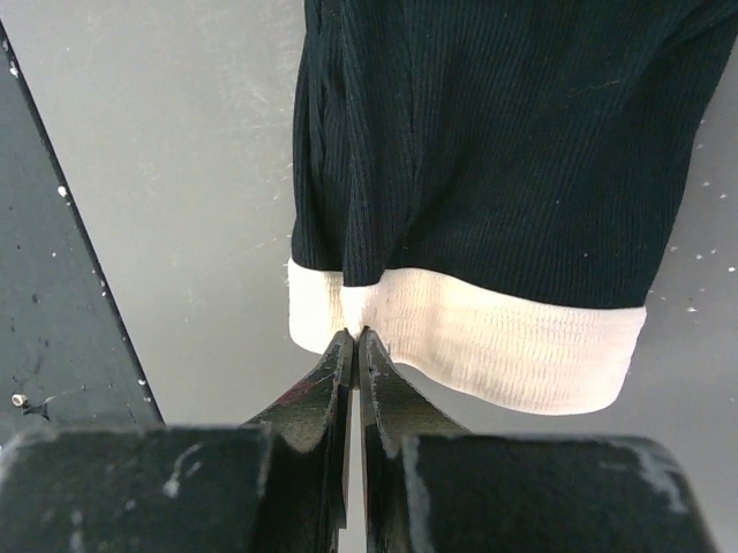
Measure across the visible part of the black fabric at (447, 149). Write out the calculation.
Real size ≈ 13.4 cm
Opposite edges: (294, 147), (690, 154)
Size in the image = √((690 − 294)² + (154 − 147)²) = 396 px
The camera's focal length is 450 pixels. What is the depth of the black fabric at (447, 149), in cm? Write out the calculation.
Depth = focal length × real size ÷ size in the image = 450 × 13.4 ÷ 396 = 15.2 cm
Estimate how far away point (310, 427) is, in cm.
7.4
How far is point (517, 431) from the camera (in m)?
0.201
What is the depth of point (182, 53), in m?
0.180
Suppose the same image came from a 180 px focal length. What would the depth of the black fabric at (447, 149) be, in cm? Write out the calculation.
Depth = focal length × real size ÷ size in the image = 180 × 13.4 ÷ 396 = 6.1 cm
